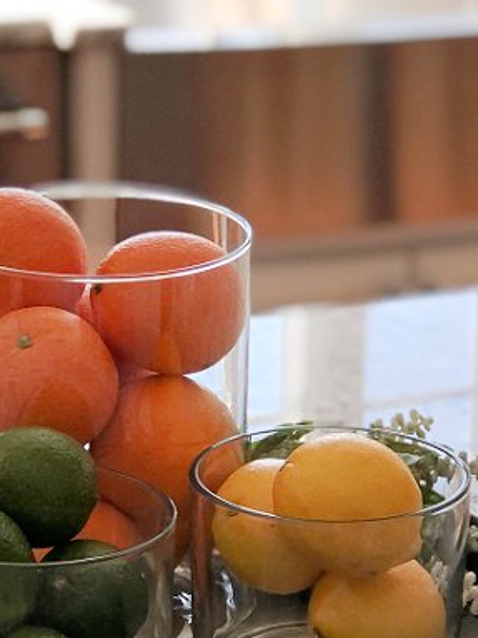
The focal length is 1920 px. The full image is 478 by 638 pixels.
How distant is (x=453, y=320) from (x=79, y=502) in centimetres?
66

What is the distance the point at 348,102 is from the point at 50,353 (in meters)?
1.78

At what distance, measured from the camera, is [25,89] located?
234 cm

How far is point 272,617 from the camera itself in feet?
2.35

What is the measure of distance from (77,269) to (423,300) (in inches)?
24.3

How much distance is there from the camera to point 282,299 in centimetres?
253

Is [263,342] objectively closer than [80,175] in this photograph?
Yes

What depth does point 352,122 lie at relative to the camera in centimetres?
250

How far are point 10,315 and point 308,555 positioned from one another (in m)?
0.15

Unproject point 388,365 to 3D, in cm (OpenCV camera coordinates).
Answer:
(10, 3, 124)

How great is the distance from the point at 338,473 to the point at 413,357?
550mm

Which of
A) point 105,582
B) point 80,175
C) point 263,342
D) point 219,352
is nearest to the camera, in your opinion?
point 105,582

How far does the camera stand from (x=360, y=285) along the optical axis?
102 inches

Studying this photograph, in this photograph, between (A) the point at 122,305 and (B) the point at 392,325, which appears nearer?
(A) the point at 122,305

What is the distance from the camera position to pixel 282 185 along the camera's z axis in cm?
248

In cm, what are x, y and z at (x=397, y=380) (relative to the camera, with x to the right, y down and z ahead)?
(10, 4, 121)

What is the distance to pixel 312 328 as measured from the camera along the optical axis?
4.30 feet

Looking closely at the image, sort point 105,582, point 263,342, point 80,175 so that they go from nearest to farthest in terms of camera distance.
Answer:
point 105,582 → point 263,342 → point 80,175

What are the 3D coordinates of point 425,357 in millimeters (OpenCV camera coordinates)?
(121, 25, 1249)

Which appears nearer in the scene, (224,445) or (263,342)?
(224,445)

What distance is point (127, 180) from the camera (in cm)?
242

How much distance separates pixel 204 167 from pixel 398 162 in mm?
270

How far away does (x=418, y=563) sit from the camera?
0.71 meters
